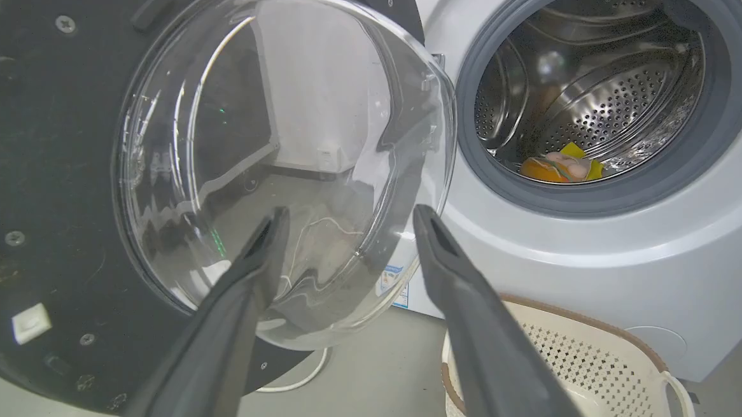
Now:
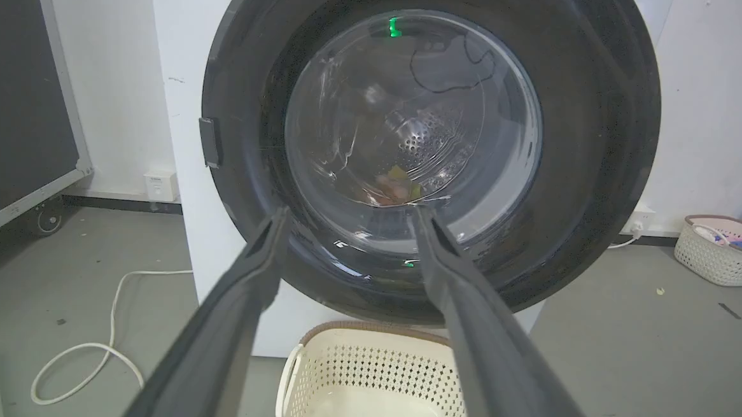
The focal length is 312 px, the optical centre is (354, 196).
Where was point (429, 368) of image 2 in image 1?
[598, 359]
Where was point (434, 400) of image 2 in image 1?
[599, 393]
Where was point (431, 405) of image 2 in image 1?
[594, 397]
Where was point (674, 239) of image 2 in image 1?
out of view
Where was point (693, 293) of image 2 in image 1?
out of view
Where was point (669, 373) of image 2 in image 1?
out of view
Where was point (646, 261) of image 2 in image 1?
out of view
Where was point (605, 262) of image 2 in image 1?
out of view
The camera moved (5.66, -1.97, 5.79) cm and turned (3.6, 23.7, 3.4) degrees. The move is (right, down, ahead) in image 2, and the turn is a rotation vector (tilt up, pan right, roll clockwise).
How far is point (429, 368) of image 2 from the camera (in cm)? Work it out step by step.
Same point in image 1: (598, 359)
Lens distortion: too large to triangulate
Depth ≈ 55.6 cm
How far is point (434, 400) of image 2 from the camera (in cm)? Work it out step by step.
Same point in image 1: (599, 393)
Lens distortion: too large to triangulate
Depth ≈ 56.5 cm
